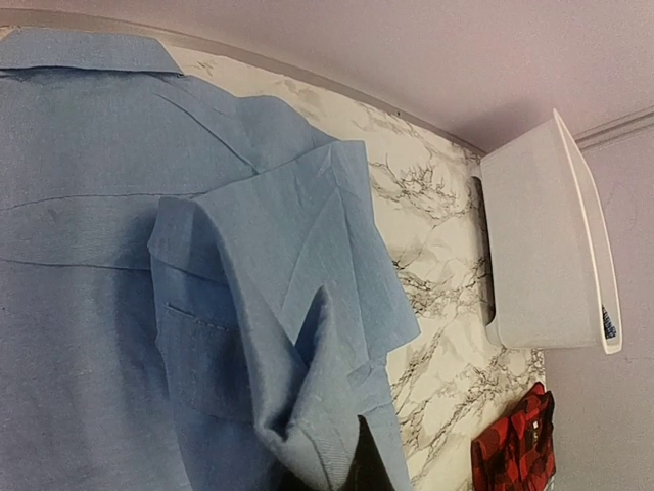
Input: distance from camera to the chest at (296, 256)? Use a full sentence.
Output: In this image, the depth of the chest at (296, 256) is roughly 25.4 centimeters.
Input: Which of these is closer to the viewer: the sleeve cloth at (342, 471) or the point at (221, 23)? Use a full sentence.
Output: Of the sleeve cloth at (342, 471) and the point at (221, 23), the lower depth value goes to the sleeve cloth at (342, 471).
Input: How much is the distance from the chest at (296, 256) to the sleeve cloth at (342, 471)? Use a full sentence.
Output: The direct distance between the chest at (296, 256) and the sleeve cloth at (342, 471) works out to 19.7 centimeters.
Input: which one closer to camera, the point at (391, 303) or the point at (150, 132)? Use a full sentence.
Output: Between the point at (391, 303) and the point at (150, 132), the lens is nearest to the point at (150, 132).
